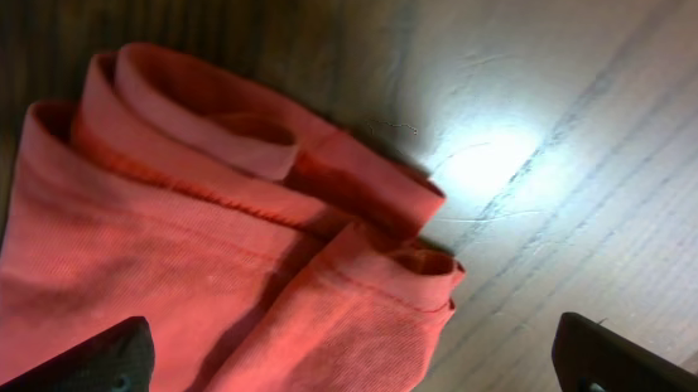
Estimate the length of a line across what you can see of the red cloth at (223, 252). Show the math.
Actual size: about 12.3 cm
Edges: (10, 210), (449, 298)
Apparent size = sqrt((449 - 10)^2 + (298 - 210)^2) = 448 px
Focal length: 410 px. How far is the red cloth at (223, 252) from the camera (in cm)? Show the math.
Depth = focal length * actual size / apparent size = 410 * 12.3 / 448 = 11.3 cm
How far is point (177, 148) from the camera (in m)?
0.098
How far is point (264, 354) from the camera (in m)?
0.132
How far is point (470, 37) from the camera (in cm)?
10.9
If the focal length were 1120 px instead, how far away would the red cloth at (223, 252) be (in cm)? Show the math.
Depth = focal length * actual size / apparent size = 1120 * 12.3 / 448 = 30.8 cm
